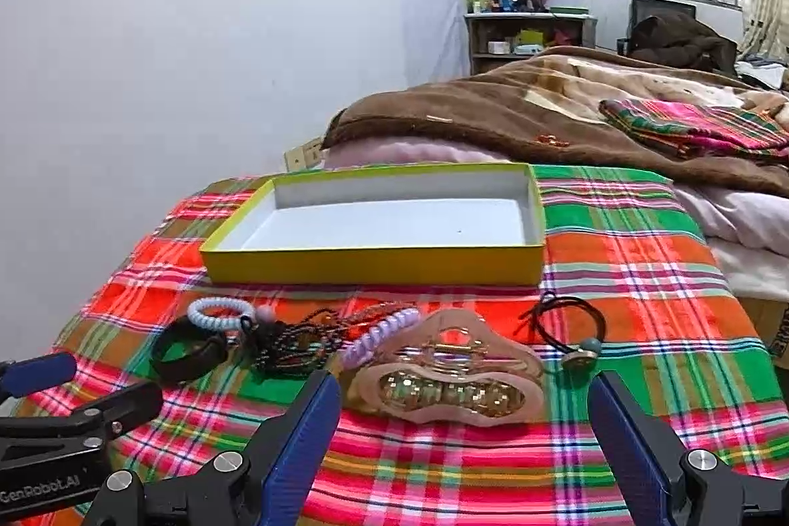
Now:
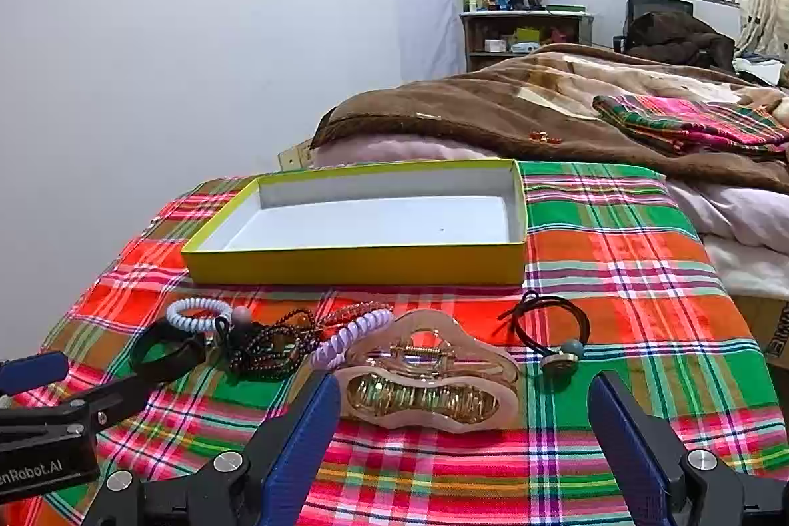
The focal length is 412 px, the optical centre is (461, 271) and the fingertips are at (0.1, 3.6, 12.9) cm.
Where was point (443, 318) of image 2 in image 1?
[471, 316]
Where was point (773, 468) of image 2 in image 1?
[779, 459]
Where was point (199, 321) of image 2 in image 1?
[221, 319]
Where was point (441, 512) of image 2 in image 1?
[471, 502]
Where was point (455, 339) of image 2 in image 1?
[483, 337]
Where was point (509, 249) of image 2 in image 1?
[526, 251]
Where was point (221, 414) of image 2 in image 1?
[247, 412]
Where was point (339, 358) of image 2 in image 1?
[369, 355]
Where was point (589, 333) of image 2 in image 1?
[605, 332]
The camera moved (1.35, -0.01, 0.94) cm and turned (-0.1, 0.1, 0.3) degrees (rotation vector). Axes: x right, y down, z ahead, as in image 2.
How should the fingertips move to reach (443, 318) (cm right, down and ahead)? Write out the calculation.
Match in image 1: (471, 316)
Lens distortion: small
With the camera's turn undone = (471, 316) rotated by (0.1, -0.1, -0.3) degrees = (471, 315)
Parallax in x = 471 - 443 = 28 px
Pixels from centre = 471 - 461 = 10 px
Depth = (focal length × move right - pixels from centre × move ahead) / parallax = (412 × 1.35 - 10 × 0.94) / 28 = (556.2 - 9.4) / 28 = 546.8 / 28 = 19.5 cm
Right of the camera = (x - centre x) × depth / focal length = (443 - 461) × 19.5 / 412 = -0.9 cm
Down from the camera = (y - centre y) × depth / focal length = (318 - 271) × 19.5 / 412 = 2.2 cm
Offset = (right, down, depth) - fingertips = (-0.9, 2.2, 19.5) - (0.1, 3.6, 12.9) = (-1.0, -1.4, 6.6) cm
Is that point where the fingertips would close? no
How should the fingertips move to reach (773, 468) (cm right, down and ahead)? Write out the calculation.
Match in image 1: (779, 459)
Lens distortion: noticeable, but triangulation still works here
With the camera's turn undone = (779, 459) rotated by (0.1, -0.1, -0.3) degrees = (779, 456)
Parallax in y = 456 - 468 = -12 px
Pixels from centre = 456 - 271 = 185 px
Depth = (focal length × move down - pixels from centre × move ahead) / parallax = (412 × (-0.01) - 185 × 0.94) / (-12) = (-4.12 - 173.9) / (-12) = -178.02 / (-12) = 14.8 cm
Right of the camera ≈ 16.1 cm
Down from the camera ≈ 10.2 cm
Offset = (right, down, depth) - fingertips = (16.1, 10.2, 14.8) - (0.1, 3.6, 12.9) = (16.0, 6.6, 1.9) cm
Is that point where the fingertips would close? no
